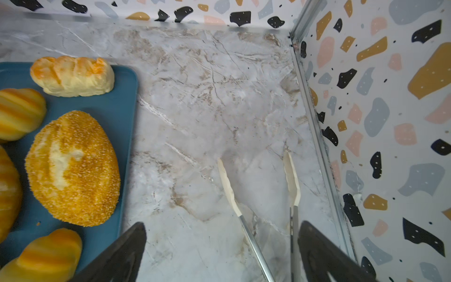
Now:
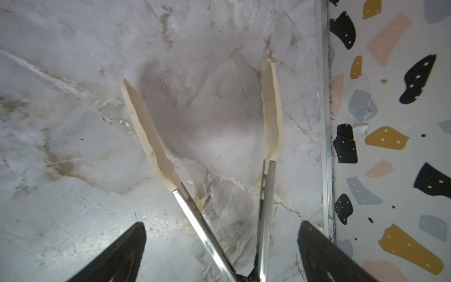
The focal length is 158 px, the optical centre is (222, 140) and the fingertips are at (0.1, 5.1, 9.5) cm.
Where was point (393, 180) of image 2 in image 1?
[391, 235]
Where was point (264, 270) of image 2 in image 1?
out of view
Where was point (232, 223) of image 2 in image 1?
[271, 258]
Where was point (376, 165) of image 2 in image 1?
[377, 225]
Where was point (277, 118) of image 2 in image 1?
[295, 181]
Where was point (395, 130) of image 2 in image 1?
[378, 196]
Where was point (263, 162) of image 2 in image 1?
[289, 209]
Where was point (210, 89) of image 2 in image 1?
[255, 164]
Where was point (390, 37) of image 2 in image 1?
[355, 141]
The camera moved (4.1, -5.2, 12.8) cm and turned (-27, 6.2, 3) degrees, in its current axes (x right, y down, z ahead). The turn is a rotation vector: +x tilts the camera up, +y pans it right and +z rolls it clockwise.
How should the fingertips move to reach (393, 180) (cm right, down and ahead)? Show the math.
Same point in image 1: (391, 235)
Lens distortion: small
Corrected for the turn = (391, 235) rotated by (27, -6.2, -3) degrees = (343, 141)
Disparity in x = 343 - 393 = -50 px
Pixels from centre = 343 - 222 = 121 px
Depth = (focal length × move right - pixels from centre × move ahead) / disparity = (158 × 4.1 - 121 × 12.8) / (-50) = (647.8 - 1548.8) / (-50) = -901 / (-50) = 18.0 cm
Right of the camera ≈ 19.6 cm
Down from the camera ≈ 4.3 cm
Offset = (right, down, depth) - fingertips = (19.6, 4.3, 18.0) - (0.1, 5.1, 9.5) = (19.5, -0.8, 8.5) cm
Between the fingers? no
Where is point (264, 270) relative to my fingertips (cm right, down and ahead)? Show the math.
Same point in image 1: out of view, so can't triangulate
Depth ≈ 14.7 cm
Right of the camera ≈ 3.9 cm
Down from the camera ≈ 11.3 cm
Offset = (right, down, depth) - fingertips = (3.9, 11.3, 14.7) - (0.1, 5.1, 9.5) = (3.8, 6.2, 5.2) cm
Between the fingers? no
